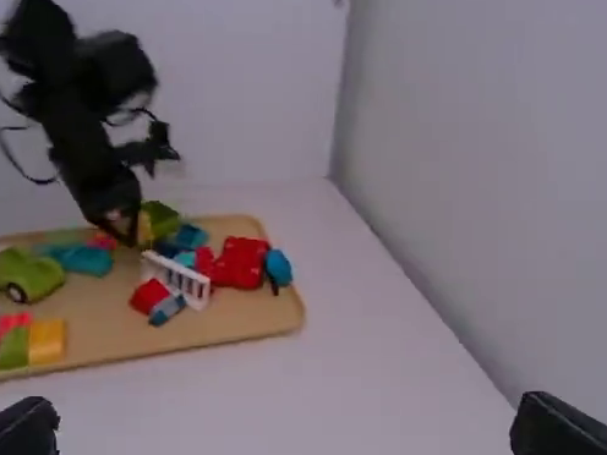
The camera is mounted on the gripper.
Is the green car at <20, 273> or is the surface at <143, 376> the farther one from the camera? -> green car at <20, 273>
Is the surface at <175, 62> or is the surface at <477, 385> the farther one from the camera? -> surface at <175, 62>
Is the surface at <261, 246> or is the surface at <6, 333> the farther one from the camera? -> surface at <261, 246>
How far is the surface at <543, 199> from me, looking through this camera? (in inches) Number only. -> 18.5
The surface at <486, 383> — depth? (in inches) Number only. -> 20.2
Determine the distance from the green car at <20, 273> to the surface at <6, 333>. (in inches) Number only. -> 4.0
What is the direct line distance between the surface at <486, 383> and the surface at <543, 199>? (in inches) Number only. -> 7.9
